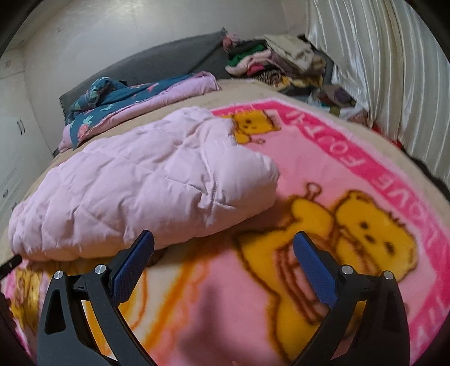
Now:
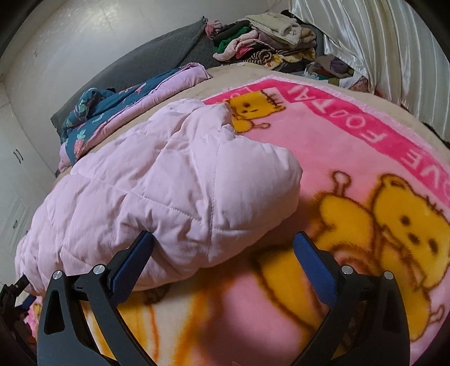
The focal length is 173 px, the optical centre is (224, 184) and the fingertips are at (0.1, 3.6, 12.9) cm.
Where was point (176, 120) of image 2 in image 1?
[191, 125]
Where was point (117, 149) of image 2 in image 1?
[141, 138]
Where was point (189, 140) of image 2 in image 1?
[201, 142]
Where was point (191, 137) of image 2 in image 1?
[202, 140]
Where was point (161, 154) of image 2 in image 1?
[180, 149]
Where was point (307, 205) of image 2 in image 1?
[282, 202]
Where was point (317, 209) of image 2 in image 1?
[289, 206]
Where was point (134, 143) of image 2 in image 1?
[156, 136]
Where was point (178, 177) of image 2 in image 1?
[194, 165]
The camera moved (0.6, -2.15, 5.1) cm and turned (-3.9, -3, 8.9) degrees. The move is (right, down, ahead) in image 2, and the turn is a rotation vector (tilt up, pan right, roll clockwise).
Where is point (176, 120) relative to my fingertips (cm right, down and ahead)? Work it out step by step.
Same point in image 1: (191, 125)
Lens distortion: too large to triangulate
Depth by eye ≈ 18.3 cm
Right of the camera ≈ -5.5 cm
Down from the camera ≈ -7.3 cm
Offset = (right, down, depth) − fingertips = (-5.5, -7.3, 18.3) − (0.1, 3.6, 12.9) = (-5.6, -10.9, 5.4) cm
Between the fingers? no
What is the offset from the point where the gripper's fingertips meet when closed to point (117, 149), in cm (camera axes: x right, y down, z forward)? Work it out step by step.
Same point in image 1: (141, 138)
Lens distortion: too large to triangulate
Depth by eye ≈ 16.2 cm
Right of the camera ≈ -11.8 cm
Down from the camera ≈ -3.9 cm
Offset = (right, down, depth) − fingertips = (-11.8, -3.9, 16.2) − (0.1, 3.6, 12.9) = (-11.9, -7.5, 3.3) cm
Between the fingers? no
